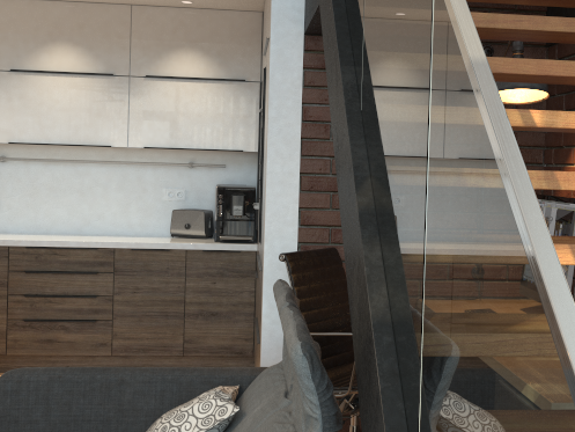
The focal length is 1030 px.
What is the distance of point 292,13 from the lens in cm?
488

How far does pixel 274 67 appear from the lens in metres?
4.89

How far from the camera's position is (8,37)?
6.87 meters

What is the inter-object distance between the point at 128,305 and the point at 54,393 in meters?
3.12

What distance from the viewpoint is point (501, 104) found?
133 cm

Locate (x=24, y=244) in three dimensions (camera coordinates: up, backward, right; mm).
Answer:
(-179, -6670, -1639)

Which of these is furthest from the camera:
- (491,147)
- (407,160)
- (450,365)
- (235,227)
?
(235,227)

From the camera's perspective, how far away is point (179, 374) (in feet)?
11.9

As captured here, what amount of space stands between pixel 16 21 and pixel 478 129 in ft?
19.5

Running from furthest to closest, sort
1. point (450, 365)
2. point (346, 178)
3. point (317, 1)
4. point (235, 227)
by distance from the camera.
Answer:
point (235, 227) > point (317, 1) > point (346, 178) > point (450, 365)

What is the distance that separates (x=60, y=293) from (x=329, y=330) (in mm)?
2610

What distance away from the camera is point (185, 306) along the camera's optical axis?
6.75 m

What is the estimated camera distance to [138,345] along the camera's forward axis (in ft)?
22.1

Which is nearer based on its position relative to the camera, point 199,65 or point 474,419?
point 474,419

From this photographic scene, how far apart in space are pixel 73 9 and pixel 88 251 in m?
1.59

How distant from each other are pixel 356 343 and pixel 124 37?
4905 mm

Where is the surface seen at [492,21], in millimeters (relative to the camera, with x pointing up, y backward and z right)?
(652, -3378, 685)

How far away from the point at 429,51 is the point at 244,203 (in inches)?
199

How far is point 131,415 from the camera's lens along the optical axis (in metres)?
3.63

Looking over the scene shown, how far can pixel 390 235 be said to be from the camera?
2201 mm

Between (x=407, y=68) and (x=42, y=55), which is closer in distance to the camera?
(x=407, y=68)

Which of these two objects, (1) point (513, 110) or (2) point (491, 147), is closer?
(2) point (491, 147)

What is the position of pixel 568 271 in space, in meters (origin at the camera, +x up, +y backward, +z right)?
(-0.22, -4.01, 1.12)
